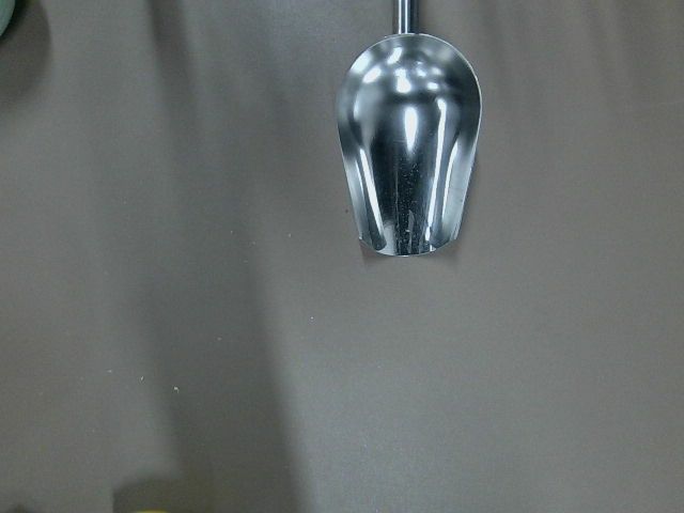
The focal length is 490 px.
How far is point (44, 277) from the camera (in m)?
0.367
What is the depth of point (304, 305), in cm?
36.3
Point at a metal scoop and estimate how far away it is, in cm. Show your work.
Pixel: (409, 107)
Edge pixels: (339, 127), (478, 127)
Size in the image = 478 - 339 = 139 px
True size: about 9.3 cm
Depth = focal length * true size / size in the image = 490 * 9.3 / 139 = 32.8 cm
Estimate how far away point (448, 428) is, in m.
0.361
